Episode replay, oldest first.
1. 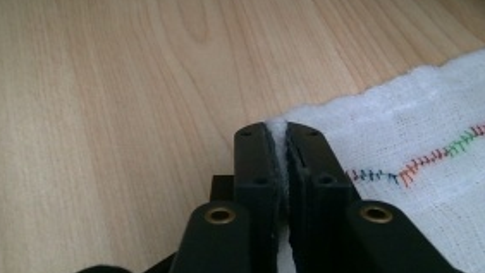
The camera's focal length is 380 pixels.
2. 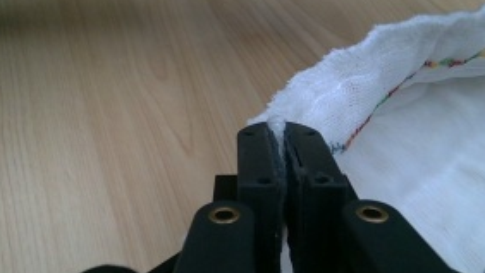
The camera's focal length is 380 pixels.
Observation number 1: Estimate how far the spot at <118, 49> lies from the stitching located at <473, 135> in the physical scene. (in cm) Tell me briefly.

11.6 centimeters

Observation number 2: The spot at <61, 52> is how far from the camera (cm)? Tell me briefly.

Depth: 20.9 centimeters.

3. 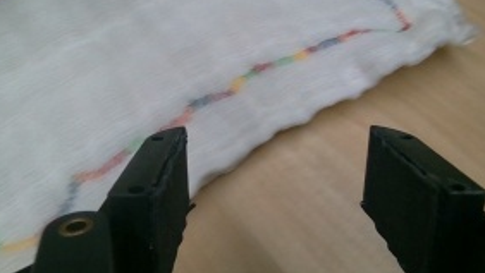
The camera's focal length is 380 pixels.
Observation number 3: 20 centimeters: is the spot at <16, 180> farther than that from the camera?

No

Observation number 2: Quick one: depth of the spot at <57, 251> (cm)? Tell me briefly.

Estimated at 15.5 centimeters.

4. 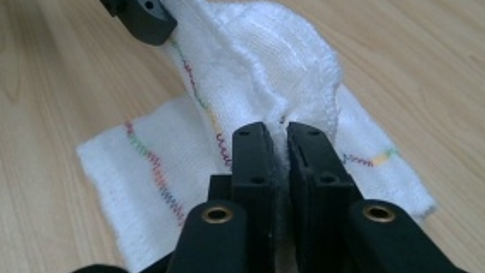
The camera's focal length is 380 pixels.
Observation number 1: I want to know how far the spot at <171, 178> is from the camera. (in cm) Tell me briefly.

Looks like 11.0 centimeters.

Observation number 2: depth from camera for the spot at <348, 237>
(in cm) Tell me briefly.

6.7 centimeters, roughly.

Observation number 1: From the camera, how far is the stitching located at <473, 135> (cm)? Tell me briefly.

Somewhere near 11.3 centimeters.

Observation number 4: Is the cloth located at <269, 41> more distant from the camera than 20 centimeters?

No

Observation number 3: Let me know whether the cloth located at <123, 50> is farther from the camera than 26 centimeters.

No

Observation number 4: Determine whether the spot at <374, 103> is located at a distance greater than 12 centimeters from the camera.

Yes

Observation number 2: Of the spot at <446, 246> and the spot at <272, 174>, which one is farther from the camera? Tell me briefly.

The spot at <446, 246>.

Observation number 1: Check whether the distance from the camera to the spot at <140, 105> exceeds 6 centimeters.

Yes

